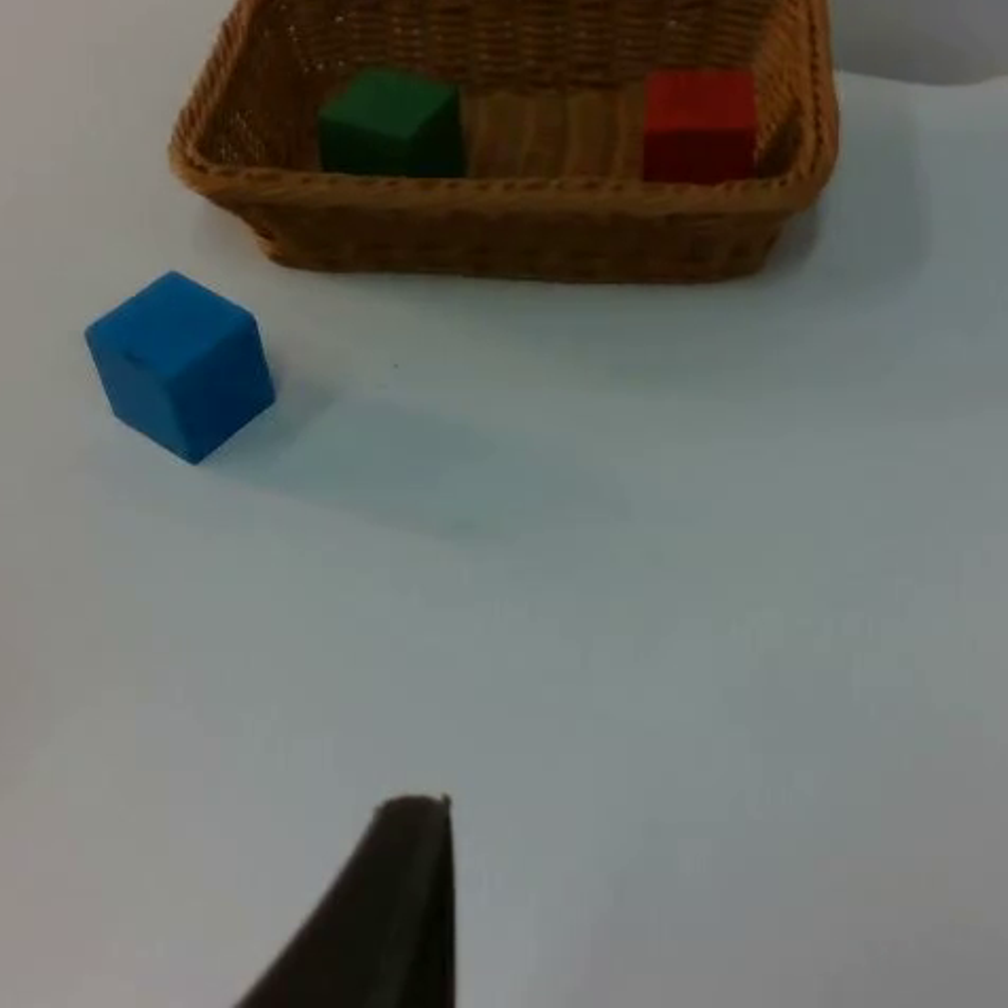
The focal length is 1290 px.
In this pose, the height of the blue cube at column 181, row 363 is 1.9 inches.
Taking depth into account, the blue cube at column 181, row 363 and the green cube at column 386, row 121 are 6.3 inches apart.
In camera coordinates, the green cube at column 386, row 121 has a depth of 23.1 inches.
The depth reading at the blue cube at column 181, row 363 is 20.1 inches.
